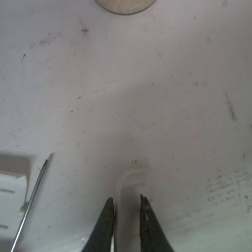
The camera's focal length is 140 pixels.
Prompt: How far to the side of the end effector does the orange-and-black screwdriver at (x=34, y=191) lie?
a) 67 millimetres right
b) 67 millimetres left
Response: b)

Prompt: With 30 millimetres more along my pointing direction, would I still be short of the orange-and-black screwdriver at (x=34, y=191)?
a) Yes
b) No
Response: b)

